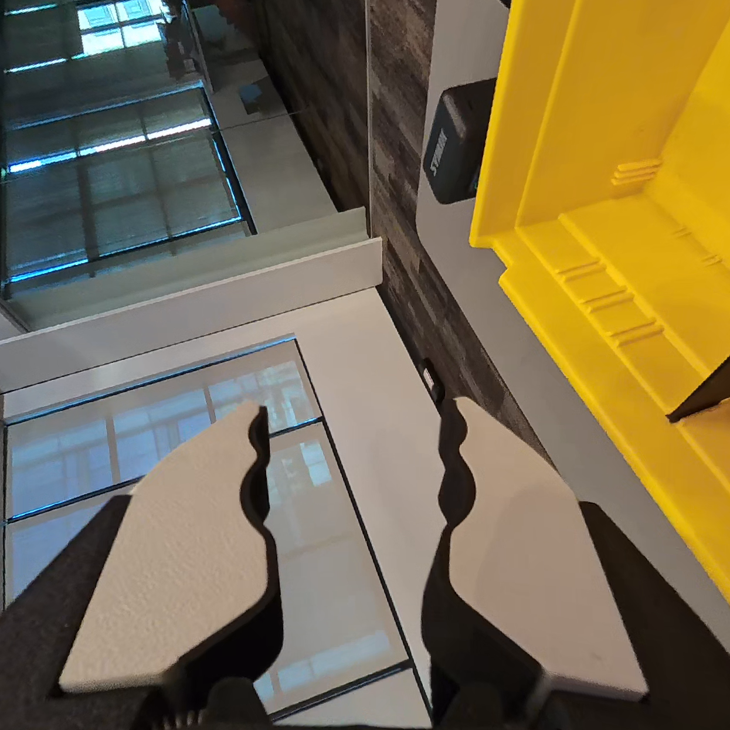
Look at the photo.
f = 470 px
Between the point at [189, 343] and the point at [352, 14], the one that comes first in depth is the point at [352, 14].
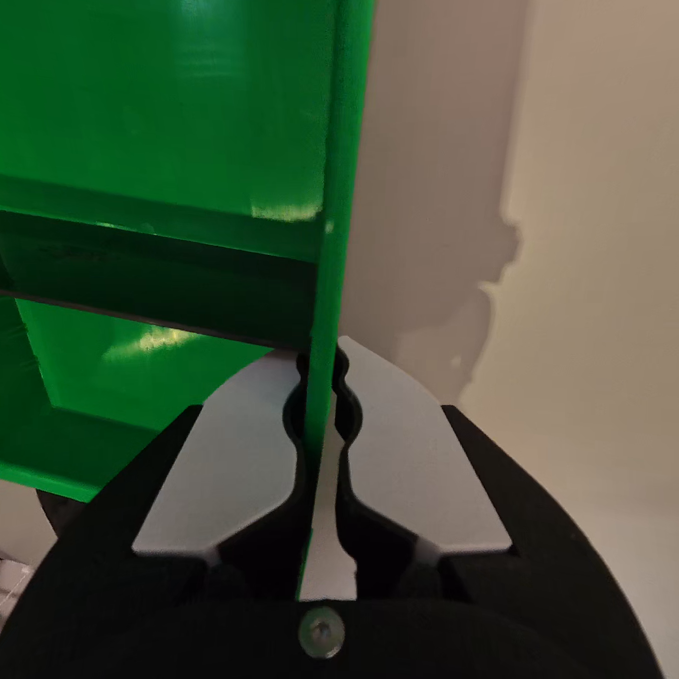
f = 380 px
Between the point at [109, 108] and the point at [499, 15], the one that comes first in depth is the point at [499, 15].
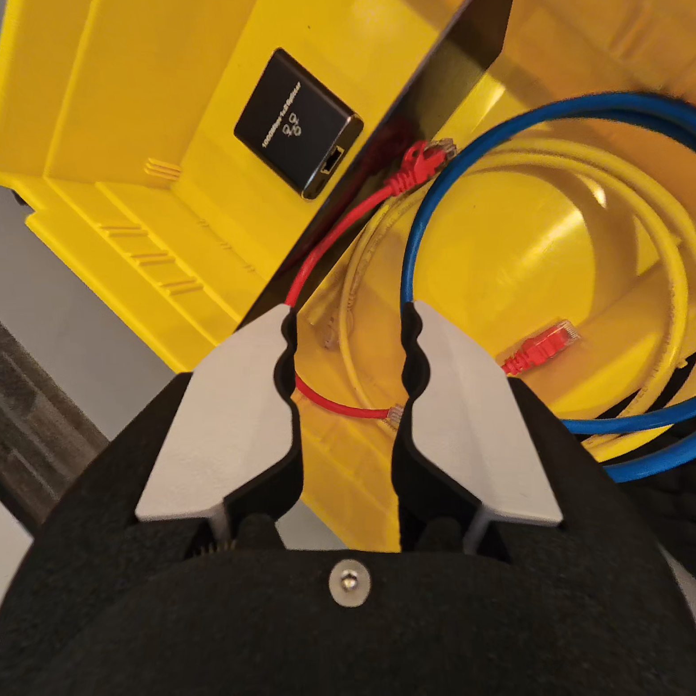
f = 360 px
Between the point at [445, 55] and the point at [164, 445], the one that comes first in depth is the point at [164, 445].
